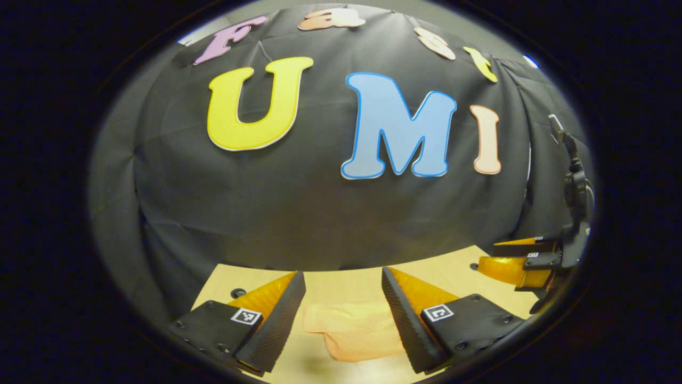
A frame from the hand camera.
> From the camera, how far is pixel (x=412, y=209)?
Pixel (x=412, y=209) sits about 52.9 cm away.
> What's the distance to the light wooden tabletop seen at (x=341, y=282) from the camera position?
Roughly 49.9 cm.
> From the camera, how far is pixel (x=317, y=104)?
The camera is 40.1 cm from pixel (x=317, y=104).
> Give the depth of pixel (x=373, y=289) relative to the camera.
46.4 cm, roughly.
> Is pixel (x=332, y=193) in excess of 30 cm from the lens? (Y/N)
Y
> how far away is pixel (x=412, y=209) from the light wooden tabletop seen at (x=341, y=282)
36.5 cm
